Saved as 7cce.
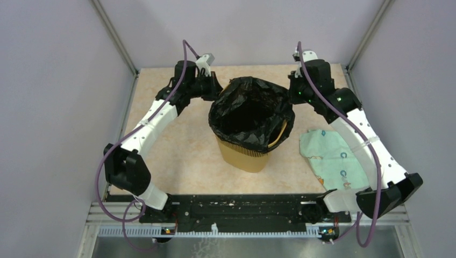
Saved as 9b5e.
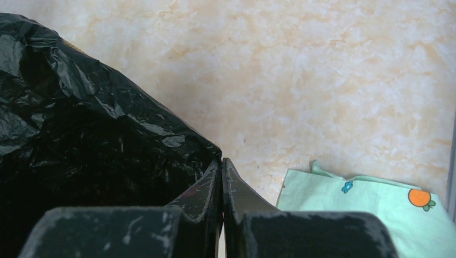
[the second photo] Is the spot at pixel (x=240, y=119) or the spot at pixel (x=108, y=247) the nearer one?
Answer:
The spot at pixel (x=108, y=247)
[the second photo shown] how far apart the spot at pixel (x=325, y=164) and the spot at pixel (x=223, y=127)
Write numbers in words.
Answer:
Two hundred four millimetres
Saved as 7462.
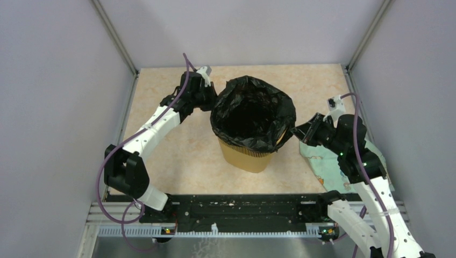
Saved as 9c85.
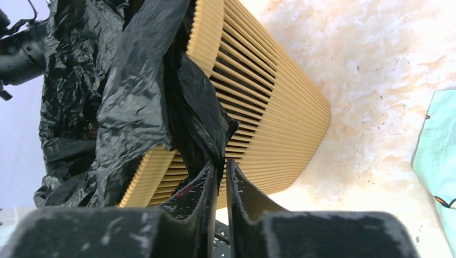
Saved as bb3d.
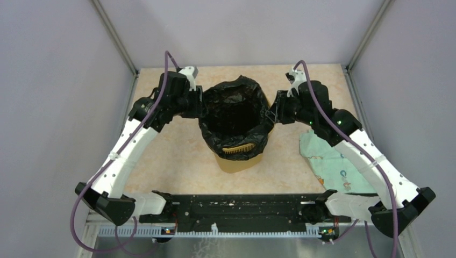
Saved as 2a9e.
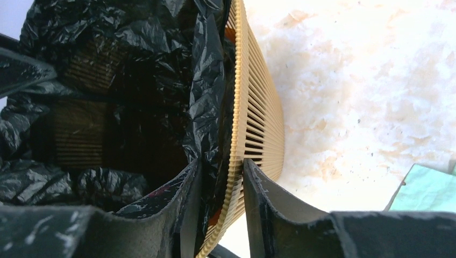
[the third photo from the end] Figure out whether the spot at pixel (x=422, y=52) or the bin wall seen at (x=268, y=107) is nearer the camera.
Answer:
The bin wall seen at (x=268, y=107)
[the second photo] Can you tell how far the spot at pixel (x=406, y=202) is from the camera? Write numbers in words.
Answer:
Four hundred eight millimetres
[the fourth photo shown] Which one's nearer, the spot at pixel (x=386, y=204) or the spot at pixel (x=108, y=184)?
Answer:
The spot at pixel (x=108, y=184)
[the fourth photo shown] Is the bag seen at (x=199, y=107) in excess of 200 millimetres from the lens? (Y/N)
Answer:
N
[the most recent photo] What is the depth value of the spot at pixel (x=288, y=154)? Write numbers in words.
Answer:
Four hundred fourteen millimetres
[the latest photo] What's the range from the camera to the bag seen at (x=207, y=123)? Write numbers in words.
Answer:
One hundred forty-one millimetres
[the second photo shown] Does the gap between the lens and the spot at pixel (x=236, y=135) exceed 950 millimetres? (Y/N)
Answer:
N
